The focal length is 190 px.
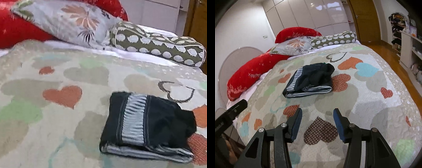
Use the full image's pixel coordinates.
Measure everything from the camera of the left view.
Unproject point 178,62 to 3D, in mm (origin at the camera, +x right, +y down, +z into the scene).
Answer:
(325, -101, 759)

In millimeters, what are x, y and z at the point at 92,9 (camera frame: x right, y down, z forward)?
(-45, -375, 881)

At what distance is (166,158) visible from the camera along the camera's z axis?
0.294 meters

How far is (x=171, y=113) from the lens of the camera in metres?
0.324

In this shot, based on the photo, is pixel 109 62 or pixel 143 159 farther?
pixel 109 62

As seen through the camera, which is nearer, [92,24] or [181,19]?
[92,24]

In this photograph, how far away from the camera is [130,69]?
1.982 ft

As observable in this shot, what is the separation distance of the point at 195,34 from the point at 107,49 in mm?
2451

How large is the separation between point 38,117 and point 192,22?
2.889m

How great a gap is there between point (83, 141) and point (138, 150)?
96 mm

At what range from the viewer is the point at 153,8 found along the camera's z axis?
202.3cm

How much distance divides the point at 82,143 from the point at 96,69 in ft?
0.960

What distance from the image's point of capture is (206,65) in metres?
2.789

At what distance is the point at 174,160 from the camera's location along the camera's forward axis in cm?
29.4

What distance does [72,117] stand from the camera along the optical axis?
1.179ft

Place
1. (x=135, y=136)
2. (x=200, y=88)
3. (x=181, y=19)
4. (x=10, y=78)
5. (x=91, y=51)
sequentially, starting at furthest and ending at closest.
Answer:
(x=181, y=19)
(x=91, y=51)
(x=200, y=88)
(x=10, y=78)
(x=135, y=136)

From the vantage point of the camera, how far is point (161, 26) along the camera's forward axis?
6.905 ft
